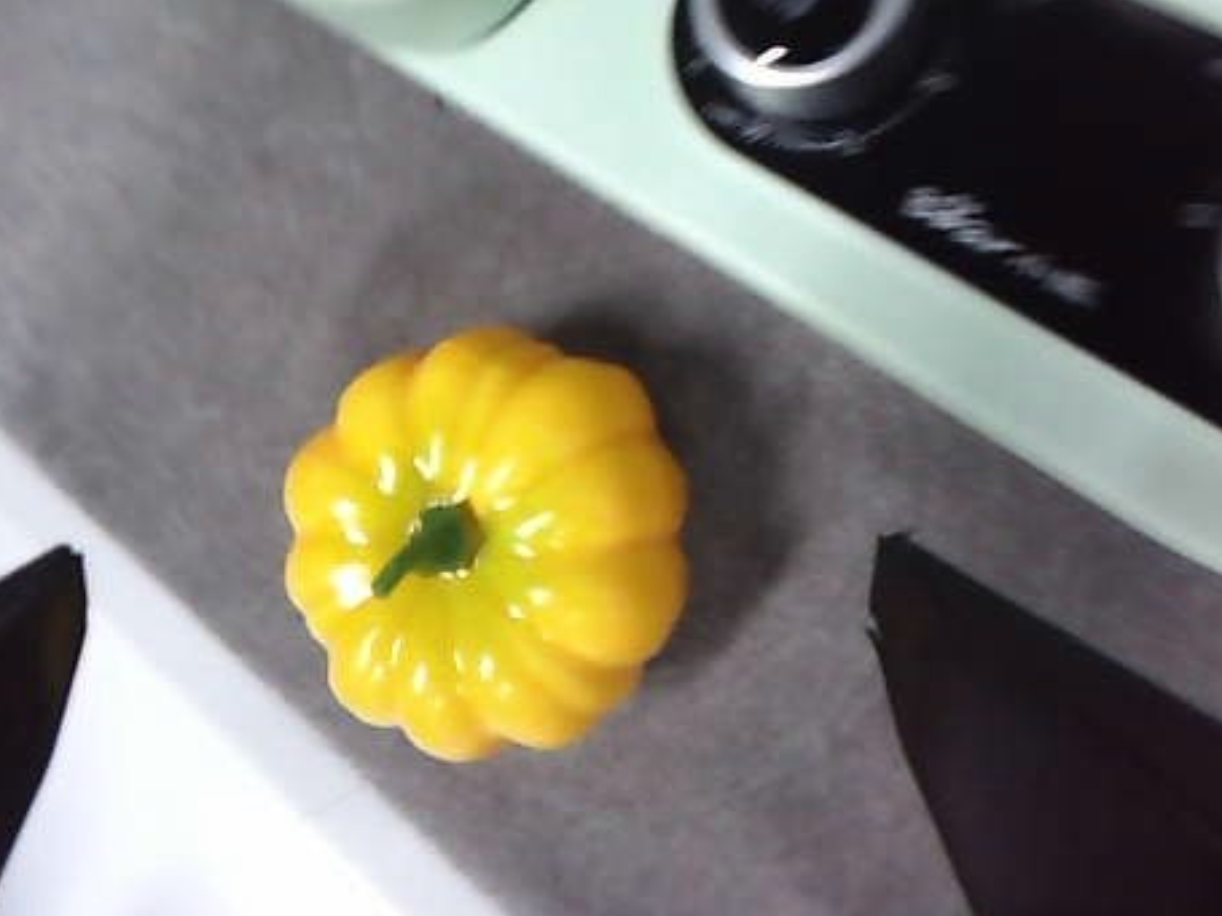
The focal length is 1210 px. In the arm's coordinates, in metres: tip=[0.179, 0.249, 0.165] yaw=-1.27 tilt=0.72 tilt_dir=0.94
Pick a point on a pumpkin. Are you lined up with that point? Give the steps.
Pumpkin: pixel (484, 541)
Going straight down, the gripper lands at: (799, 559)
Offset right in the image: about -0.045 m
Offset up in the image: about 0.003 m
Image right, in the arm's axes = (cos(yaw), sin(yaw)) = (cos(-1.27), sin(-1.27)) = (0.296, -0.955)
Image up, in the arm's axes = (-sin(yaw), cos(yaw)) = (0.955, 0.296)
Move = offset right * image right + offset up * image up = -0.045 * (0.296, -0.955) + 0.003 * (0.955, 0.296) = (-0.010, 0.044) m
New position = tip + move = (0.179, 0.249) + (-0.010, 0.044) = (0.169, 0.293) m
Length of the move = sqrt((-0.010)^2 + 0.044^2) = 0.045 m
Lined up (within 0.02 m)? 0.045 >= 0.02, so no
